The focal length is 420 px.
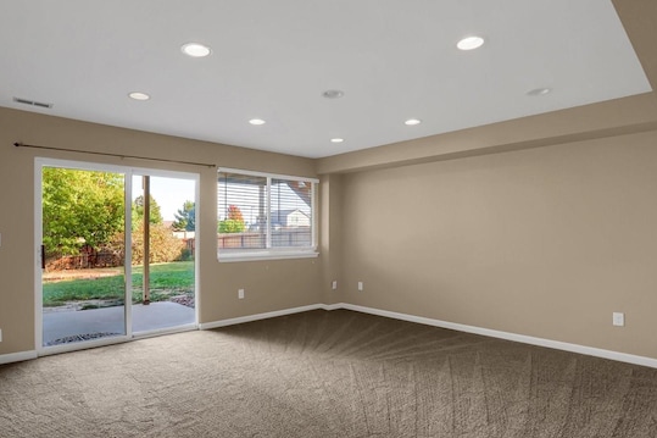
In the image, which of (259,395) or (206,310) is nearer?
(259,395)

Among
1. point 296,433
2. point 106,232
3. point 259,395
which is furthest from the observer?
point 106,232

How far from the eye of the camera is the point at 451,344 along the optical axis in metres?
4.70

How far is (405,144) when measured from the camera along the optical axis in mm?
5458

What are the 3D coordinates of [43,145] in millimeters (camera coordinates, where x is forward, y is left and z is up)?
(4103, 2853, 730)

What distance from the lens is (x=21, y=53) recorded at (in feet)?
8.97

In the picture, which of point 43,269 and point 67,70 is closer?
point 67,70

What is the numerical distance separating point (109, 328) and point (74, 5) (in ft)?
12.4

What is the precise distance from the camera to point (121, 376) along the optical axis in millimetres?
3542

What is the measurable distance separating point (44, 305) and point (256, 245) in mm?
2673

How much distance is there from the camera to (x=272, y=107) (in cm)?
399

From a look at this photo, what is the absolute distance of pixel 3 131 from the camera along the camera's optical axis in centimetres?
388

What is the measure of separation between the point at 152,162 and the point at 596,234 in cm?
487

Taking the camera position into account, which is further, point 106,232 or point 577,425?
point 106,232

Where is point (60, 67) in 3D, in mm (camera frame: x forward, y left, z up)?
(2972, 1929, 1085)

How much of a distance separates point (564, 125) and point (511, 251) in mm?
1536

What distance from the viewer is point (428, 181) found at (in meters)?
5.75

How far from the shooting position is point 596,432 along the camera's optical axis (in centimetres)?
267

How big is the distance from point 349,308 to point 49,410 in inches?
178

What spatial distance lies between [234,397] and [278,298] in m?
3.03

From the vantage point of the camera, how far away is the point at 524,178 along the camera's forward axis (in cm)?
488

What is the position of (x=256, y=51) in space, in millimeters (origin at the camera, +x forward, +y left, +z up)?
(2753, 471, 1085)

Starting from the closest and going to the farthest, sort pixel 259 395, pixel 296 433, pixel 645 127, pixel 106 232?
pixel 296 433 < pixel 259 395 < pixel 645 127 < pixel 106 232
